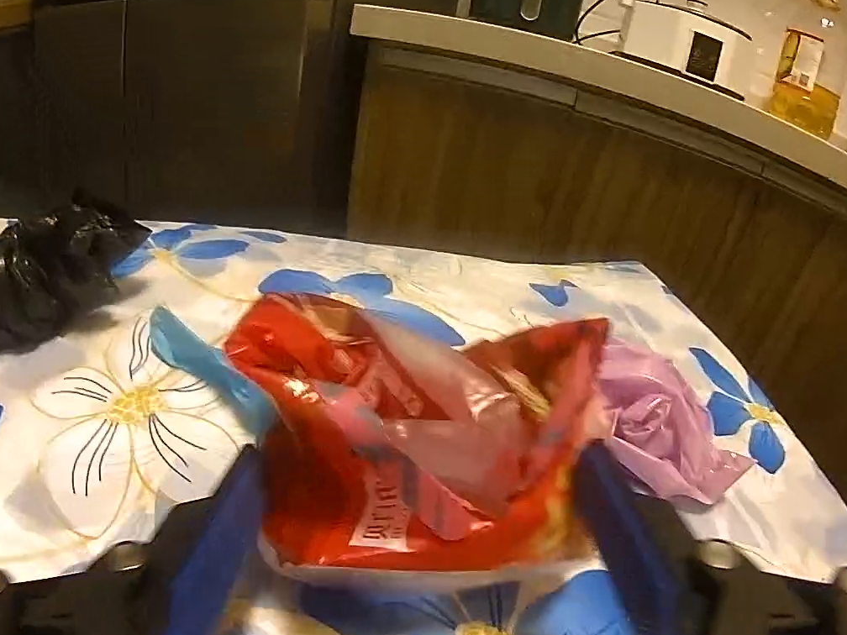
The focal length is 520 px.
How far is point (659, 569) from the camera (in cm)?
6.9
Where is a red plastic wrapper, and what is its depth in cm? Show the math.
Position in the image: (412, 454)
Opposite edges: (397, 570), (417, 333)
Size in pixels = √((417 - 397)² + (570 - 333)²) = 238 px
Physical size ≈ 5.0 cm
Depth = focal length × physical size / size in pixels = 520 × 5.0 / 238 = 10.9 cm
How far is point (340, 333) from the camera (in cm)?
10.7
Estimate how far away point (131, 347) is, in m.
0.199
